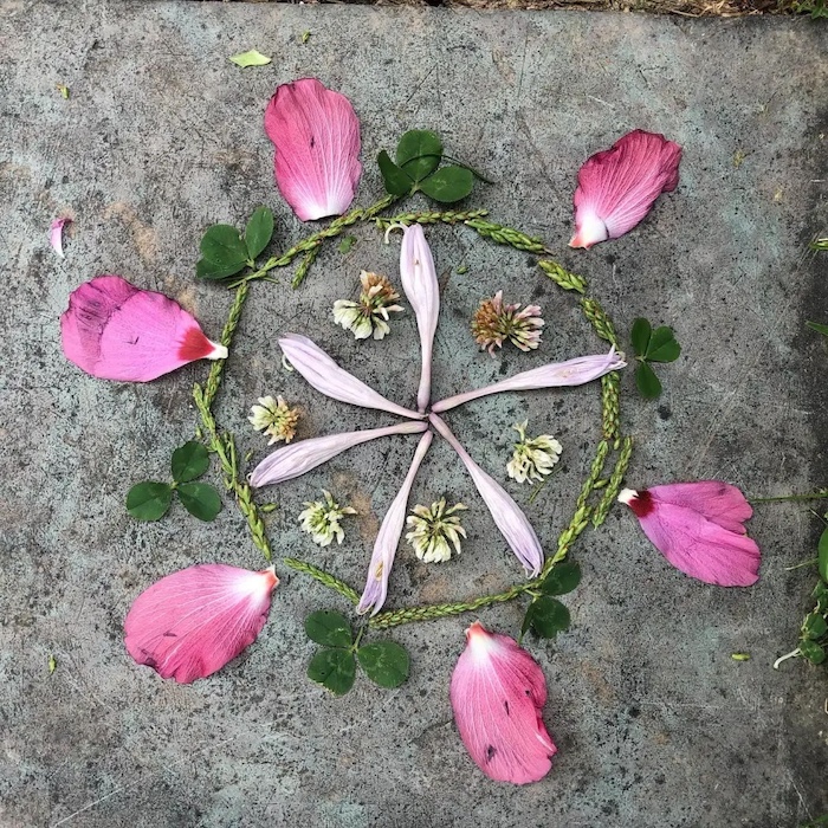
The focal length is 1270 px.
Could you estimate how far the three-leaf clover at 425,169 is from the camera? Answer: 36.0 cm.
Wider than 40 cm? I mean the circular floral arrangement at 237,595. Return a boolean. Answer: False
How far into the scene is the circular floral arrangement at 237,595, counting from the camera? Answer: 35.9 cm.
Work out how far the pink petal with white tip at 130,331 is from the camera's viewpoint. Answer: 35.8 cm.
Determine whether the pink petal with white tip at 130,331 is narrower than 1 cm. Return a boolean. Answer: False
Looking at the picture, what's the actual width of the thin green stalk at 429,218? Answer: 0.4 cm.
